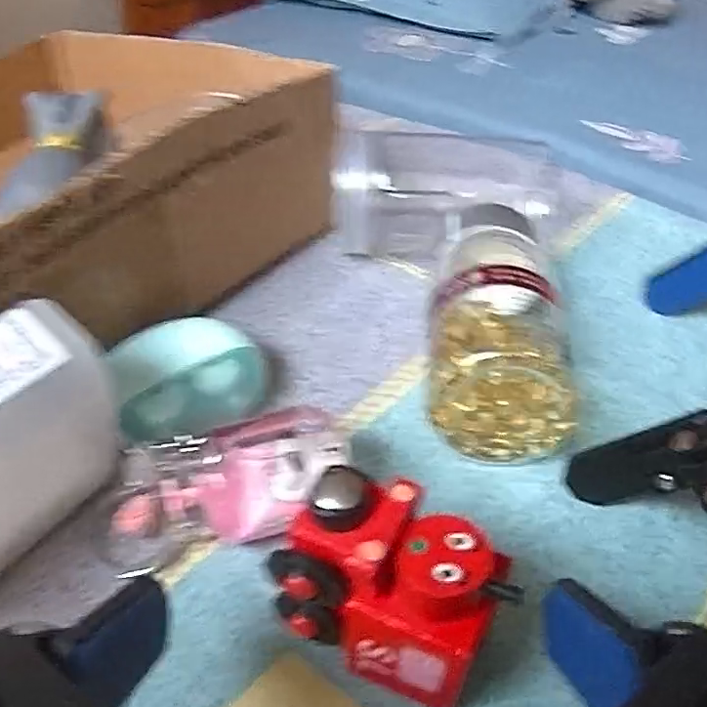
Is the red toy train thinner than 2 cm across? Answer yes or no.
no
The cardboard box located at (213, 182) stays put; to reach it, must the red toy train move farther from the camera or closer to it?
farther
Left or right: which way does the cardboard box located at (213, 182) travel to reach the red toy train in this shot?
right
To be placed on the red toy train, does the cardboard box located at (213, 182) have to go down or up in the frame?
down
